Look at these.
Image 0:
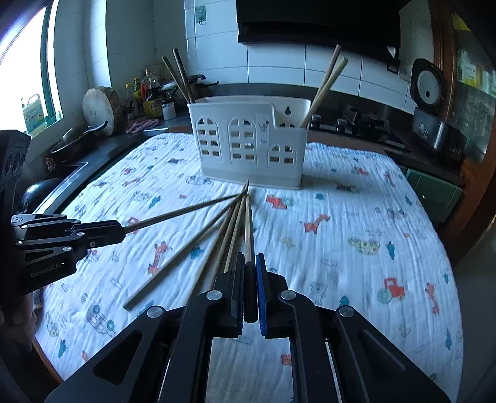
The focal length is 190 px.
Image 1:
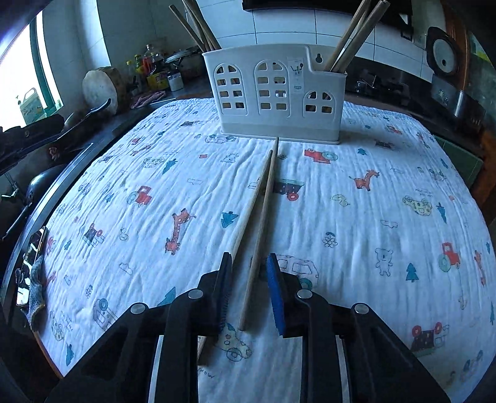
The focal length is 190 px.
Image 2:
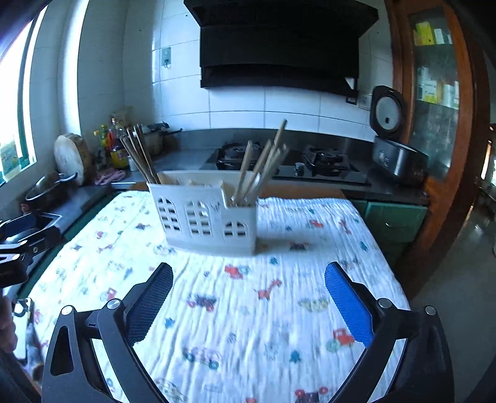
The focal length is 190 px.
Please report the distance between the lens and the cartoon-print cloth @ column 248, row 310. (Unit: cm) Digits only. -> 25
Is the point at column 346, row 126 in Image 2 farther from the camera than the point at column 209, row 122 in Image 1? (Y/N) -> Y
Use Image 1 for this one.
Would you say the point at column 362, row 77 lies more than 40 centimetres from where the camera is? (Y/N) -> Y
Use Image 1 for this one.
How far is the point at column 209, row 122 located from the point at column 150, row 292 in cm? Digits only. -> 32
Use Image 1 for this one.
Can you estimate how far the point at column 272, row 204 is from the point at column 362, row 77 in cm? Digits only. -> 92
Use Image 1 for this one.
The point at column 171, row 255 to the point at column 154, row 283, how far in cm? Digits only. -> 3
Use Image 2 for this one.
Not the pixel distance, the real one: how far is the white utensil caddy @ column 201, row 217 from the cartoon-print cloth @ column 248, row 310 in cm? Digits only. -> 17
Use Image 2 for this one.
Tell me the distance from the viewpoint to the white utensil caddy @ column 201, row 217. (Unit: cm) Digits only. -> 31
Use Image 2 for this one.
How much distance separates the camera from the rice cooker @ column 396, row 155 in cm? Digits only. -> 66
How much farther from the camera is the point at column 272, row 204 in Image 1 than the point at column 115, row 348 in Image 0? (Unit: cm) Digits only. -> 14
